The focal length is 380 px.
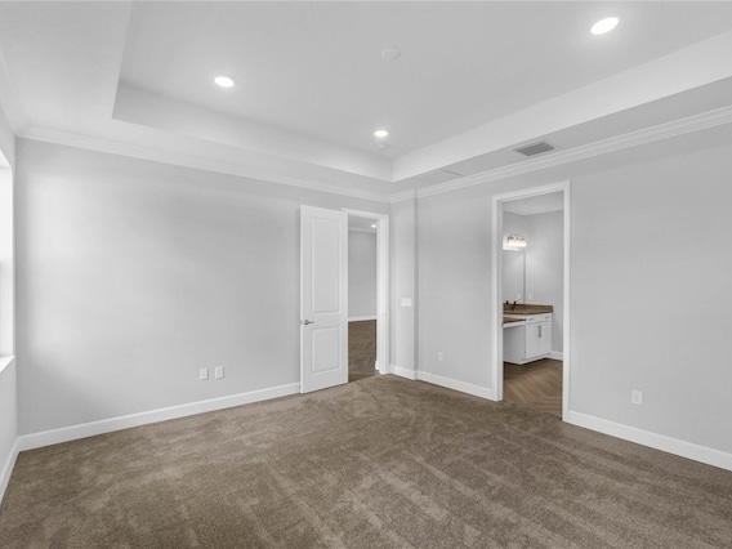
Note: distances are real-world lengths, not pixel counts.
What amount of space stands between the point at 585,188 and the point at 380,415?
3.04 meters

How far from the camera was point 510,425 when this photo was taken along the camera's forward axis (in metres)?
3.71

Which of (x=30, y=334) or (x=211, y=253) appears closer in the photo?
(x=30, y=334)

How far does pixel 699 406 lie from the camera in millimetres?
2996

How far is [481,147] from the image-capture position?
12.7 feet

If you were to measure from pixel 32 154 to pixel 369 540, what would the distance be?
3918mm

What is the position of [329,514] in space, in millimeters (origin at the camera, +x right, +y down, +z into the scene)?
(-221, 1456, 2329)

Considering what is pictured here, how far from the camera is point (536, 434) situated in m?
3.50

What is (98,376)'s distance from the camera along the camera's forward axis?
3.52 meters

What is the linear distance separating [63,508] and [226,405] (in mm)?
1844

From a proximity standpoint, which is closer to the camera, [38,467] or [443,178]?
[38,467]

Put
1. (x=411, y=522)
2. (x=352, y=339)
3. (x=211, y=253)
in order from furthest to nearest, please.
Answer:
(x=352, y=339) > (x=211, y=253) > (x=411, y=522)

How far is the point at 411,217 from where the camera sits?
17.9 ft

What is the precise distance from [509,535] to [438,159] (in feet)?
11.6

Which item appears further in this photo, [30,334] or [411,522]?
[30,334]

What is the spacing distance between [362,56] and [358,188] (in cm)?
261

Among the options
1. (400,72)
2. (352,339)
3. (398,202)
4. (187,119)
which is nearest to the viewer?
(400,72)

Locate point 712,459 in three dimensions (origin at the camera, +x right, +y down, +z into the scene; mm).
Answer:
(2654, 1417, 2914)

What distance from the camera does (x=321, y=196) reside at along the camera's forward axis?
5.05 meters

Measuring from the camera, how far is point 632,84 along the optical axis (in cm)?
280

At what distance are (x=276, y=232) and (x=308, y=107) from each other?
5.37 feet

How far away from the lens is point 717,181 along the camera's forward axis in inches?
115

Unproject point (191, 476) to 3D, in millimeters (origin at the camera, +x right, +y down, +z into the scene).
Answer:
(-1260, 1457, 2788)
